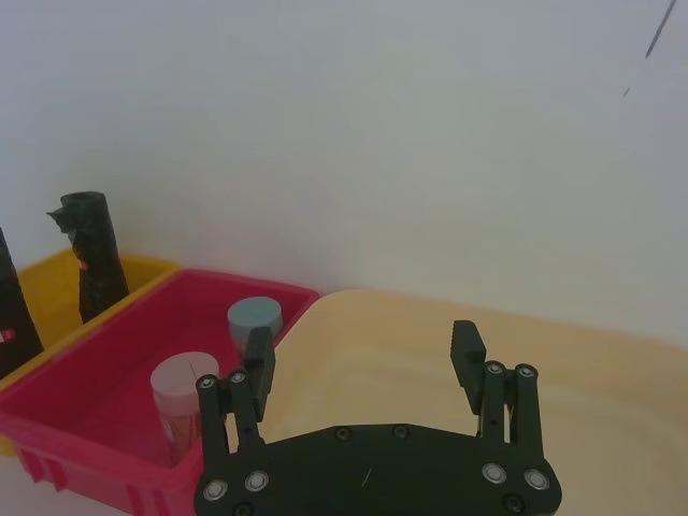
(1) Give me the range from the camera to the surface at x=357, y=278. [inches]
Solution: 17.7 in.
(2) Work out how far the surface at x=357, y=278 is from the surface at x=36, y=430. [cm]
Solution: 29.3 cm.
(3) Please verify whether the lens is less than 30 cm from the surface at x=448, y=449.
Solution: Yes.
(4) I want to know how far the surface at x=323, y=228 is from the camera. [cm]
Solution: 43.8 cm.
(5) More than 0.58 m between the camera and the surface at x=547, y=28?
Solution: No.
